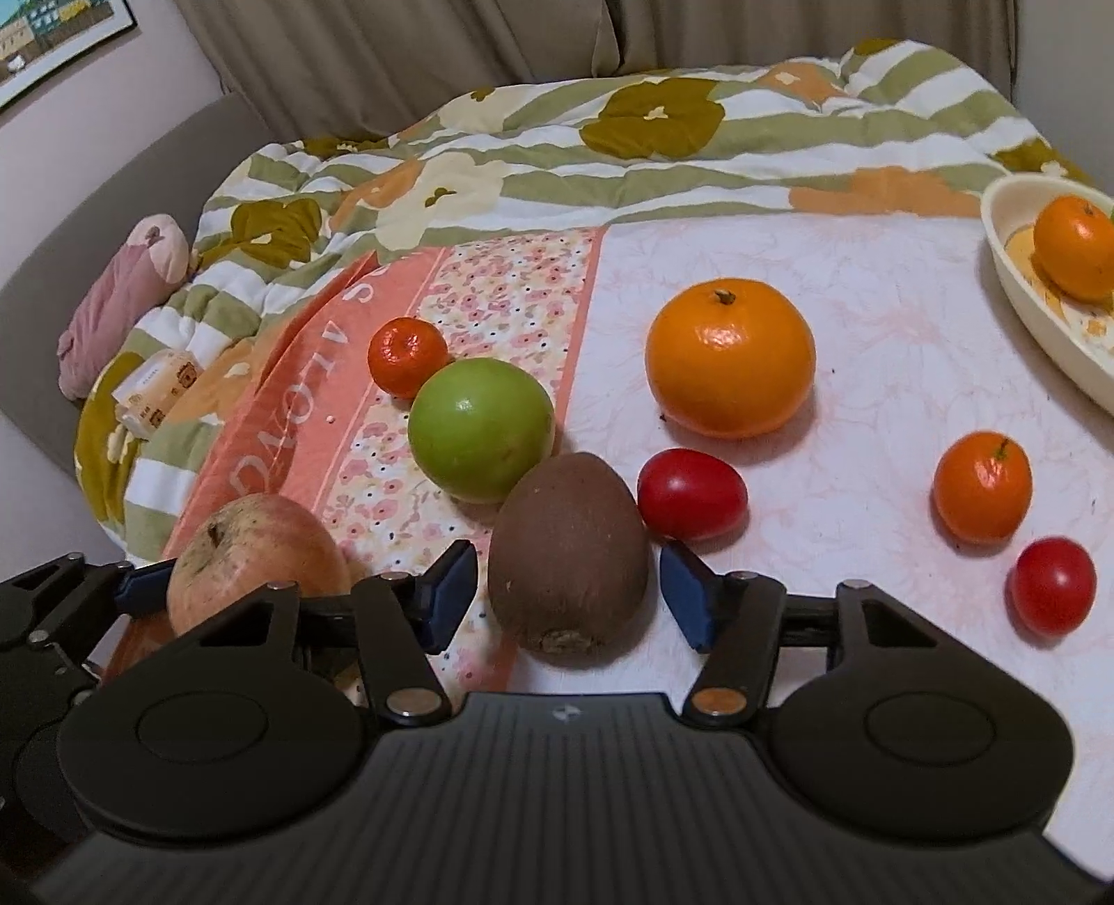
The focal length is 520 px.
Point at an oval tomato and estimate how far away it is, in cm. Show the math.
Position in the image: (691, 494)
Opposite edges: (636, 496), (748, 496)
Size in the image = 748 − 636 = 112 px
True size ≈ 3.6 cm
Distance from the camera = focal length × true size ÷ size in the image = 520 × 3.6 ÷ 112 = 16.7 cm
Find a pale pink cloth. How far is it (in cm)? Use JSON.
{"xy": [869, 264], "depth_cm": 22.4}
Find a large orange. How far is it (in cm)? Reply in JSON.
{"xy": [730, 366], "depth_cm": 16.1}
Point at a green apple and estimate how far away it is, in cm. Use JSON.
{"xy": [481, 429], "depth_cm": 17.3}
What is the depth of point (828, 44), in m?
0.882
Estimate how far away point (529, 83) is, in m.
1.066
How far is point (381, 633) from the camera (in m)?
0.075
